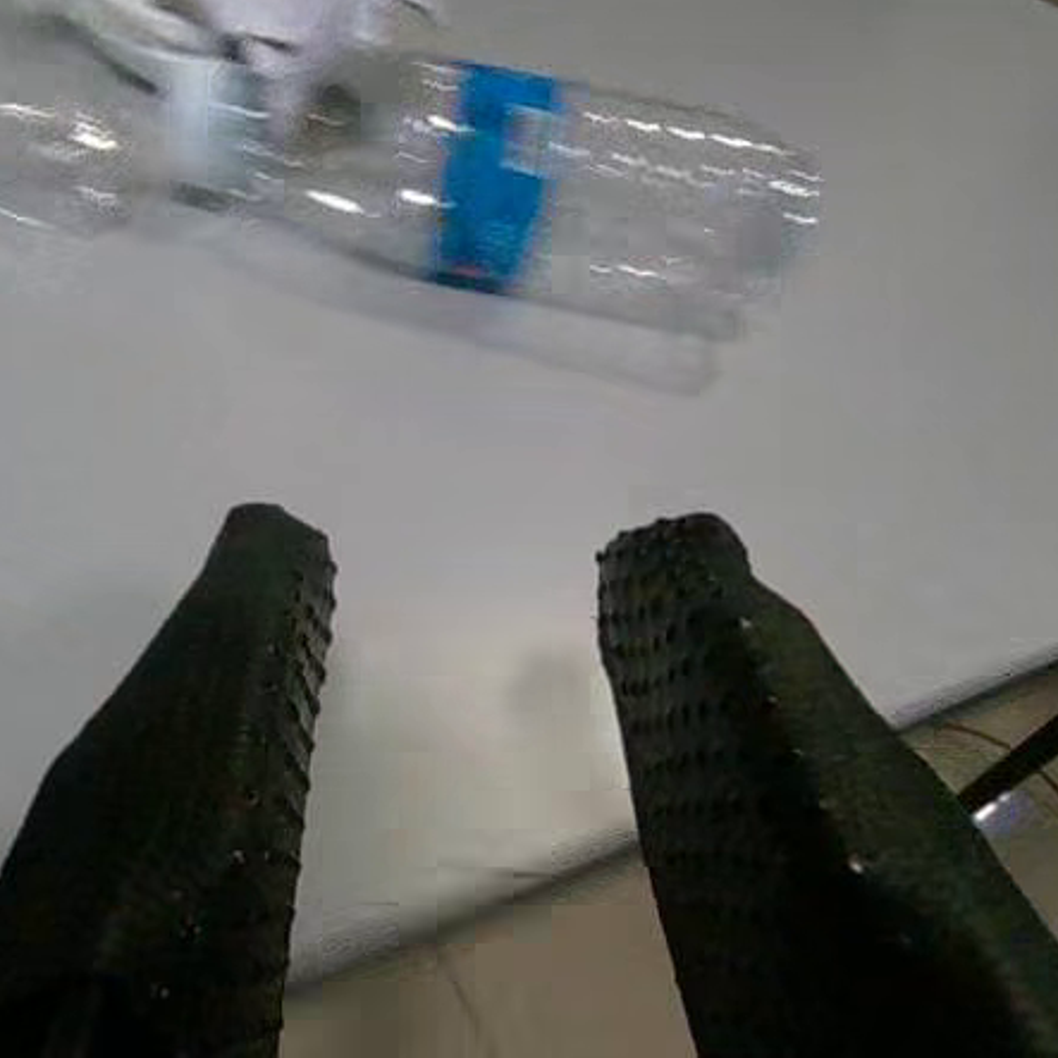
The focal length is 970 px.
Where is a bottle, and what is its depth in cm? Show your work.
Pixel: (471, 175)
Edge pixels: (296, 137), (794, 244)
Apparent size = √((794 - 296)² + (244 - 137)²) = 509 px
True size ≈ 12.3 cm
Distance = focal length · true size / apparent size = 970 · 12.3 / 509 = 23.4 cm
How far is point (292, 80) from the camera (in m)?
0.26
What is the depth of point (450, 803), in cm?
14.0
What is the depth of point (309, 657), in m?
0.09
